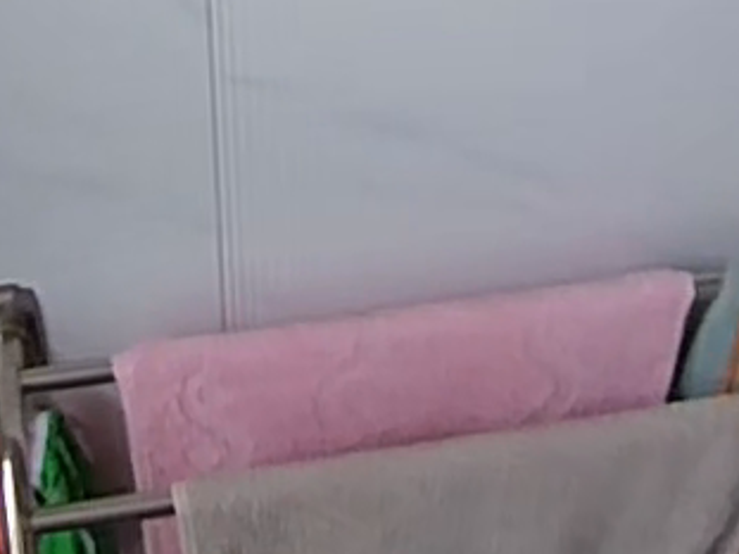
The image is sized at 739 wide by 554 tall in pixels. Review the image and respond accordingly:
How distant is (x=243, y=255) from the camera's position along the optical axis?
79.4 cm

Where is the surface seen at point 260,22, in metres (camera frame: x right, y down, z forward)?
(-0.058, -0.135, 0.708)

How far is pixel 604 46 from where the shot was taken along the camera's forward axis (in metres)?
0.787

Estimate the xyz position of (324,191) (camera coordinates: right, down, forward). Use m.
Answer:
(-0.027, -0.050, 0.793)

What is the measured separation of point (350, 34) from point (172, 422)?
0.797 ft

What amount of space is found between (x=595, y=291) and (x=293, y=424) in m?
0.191

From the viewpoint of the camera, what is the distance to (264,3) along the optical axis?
702 mm

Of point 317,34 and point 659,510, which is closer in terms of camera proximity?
point 317,34

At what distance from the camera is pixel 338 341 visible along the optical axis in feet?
2.556

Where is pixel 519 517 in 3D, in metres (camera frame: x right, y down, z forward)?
(0.082, 0.134, 0.788)

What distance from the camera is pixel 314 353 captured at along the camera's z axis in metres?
0.779

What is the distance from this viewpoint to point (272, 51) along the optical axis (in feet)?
2.376

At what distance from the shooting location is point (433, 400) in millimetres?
816

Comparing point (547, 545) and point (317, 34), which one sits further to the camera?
point (547, 545)

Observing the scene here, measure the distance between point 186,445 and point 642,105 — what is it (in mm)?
333

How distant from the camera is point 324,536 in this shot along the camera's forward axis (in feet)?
2.502

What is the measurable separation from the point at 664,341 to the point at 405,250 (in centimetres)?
16.0

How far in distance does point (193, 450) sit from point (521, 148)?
0.265 meters

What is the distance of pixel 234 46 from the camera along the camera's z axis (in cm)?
70.9

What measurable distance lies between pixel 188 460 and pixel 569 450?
218 millimetres
